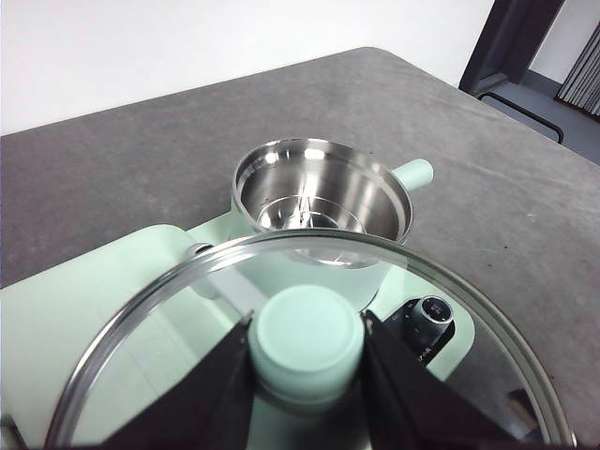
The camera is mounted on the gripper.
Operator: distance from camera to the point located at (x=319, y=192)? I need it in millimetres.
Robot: 424 millimetres.
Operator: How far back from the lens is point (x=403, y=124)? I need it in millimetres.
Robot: 765 millimetres.
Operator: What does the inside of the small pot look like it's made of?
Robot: It looks like shiny stainless steel.
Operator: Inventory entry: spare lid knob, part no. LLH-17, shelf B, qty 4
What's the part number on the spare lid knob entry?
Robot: The part number is LLH-17.
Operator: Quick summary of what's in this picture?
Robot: A clear lid with a pale green knob is held by dark gripper fingers above a pale green appliance with a small metal-lined pot, on a dark grey surface.
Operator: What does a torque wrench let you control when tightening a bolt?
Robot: The tightening torque applied
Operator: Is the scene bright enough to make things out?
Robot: Yes, it's brightly and fairly evenly lit.
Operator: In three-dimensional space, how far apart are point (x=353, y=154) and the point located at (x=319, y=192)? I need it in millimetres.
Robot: 51 millimetres.
